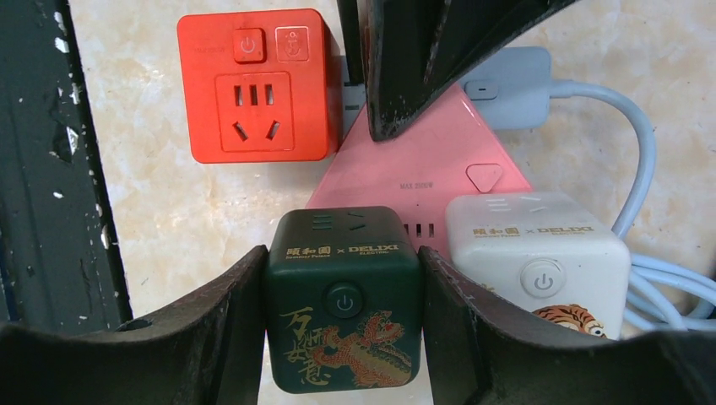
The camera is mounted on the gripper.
farther of the spot at pixel (543,207) and the spot at pixel (684,37): the spot at pixel (684,37)
foreground pick, the spot at pixel (651,29) vs the spot at pixel (451,191): the spot at pixel (451,191)
the spot at pixel (314,77) or the spot at pixel (628,143) farther away: the spot at pixel (628,143)
Distance (the spot at pixel (628,143), the spot at pixel (684,37)): 8 centimeters
the spot at pixel (660,248) z-depth: 24 centimeters
Distance (the spot at pixel (660,248), the spot at pixel (314,77)): 25 centimeters
